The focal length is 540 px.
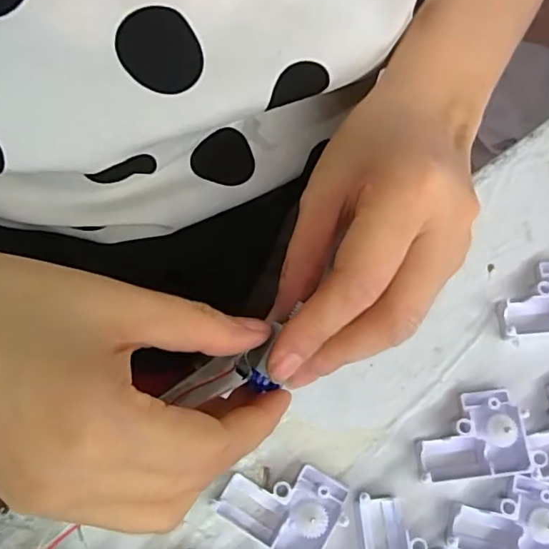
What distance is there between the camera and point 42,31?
186 millimetres

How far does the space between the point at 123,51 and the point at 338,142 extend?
0.089 metres

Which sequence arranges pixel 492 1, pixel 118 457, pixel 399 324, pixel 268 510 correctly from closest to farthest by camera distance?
pixel 118 457, pixel 399 324, pixel 268 510, pixel 492 1

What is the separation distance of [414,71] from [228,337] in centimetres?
14.9

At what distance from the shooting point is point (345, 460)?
224 mm

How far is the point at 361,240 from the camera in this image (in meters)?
0.184

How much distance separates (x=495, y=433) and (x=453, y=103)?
0.144 meters

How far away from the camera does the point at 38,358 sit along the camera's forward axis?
0.469 feet

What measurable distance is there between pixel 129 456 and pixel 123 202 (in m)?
0.134

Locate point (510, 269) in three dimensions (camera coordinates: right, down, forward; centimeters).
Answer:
(11.4, -0.2, 26.1)

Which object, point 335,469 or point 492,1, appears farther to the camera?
point 492,1

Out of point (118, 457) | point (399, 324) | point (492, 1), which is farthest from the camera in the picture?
point (492, 1)

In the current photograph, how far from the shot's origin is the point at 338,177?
0.704 feet

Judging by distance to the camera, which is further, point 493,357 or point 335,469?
point 493,357

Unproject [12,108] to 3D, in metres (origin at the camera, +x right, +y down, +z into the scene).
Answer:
(-0.087, -0.055, 0.186)

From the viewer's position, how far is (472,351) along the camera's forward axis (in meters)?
0.246

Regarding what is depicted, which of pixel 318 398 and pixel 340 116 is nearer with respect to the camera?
pixel 318 398

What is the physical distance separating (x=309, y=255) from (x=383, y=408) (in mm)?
76

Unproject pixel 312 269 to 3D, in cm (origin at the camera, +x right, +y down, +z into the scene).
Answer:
(1.5, -0.1, 21.5)

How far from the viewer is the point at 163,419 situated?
151 millimetres

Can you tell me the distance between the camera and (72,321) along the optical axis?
0.156m

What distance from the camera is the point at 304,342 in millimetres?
189

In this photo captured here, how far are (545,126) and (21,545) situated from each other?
0.316m
